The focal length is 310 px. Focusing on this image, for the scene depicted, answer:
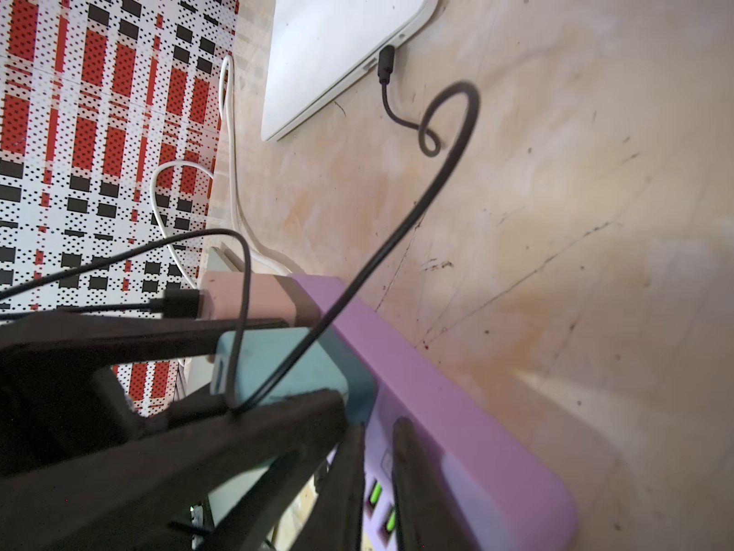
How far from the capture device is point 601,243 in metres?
0.088

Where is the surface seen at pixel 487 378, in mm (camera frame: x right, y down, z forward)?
(45, 35, 113)

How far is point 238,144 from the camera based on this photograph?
406mm

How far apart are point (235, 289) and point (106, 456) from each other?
3.23 inches

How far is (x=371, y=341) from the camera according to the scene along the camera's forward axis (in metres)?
0.137

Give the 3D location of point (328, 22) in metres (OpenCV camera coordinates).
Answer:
(-0.026, -0.158, 0.206)

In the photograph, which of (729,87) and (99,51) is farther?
(99,51)

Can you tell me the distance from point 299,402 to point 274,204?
0.755 ft

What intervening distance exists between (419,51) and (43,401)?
19.7cm

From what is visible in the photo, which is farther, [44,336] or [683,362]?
[44,336]

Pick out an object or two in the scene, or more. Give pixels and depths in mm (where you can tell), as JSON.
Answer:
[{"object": "purple power strip", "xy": [457, 405]}, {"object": "pink charger", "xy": [256, 296], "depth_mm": 144}, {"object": "teal laptop charger", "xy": [277, 347]}]

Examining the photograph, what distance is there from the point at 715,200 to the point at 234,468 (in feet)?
0.429

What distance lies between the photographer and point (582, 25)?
0.096 m

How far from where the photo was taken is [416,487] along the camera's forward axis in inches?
2.83

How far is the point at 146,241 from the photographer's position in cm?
54.8

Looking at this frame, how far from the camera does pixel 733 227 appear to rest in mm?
69

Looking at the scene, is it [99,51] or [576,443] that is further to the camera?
[99,51]

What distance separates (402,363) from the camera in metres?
0.126
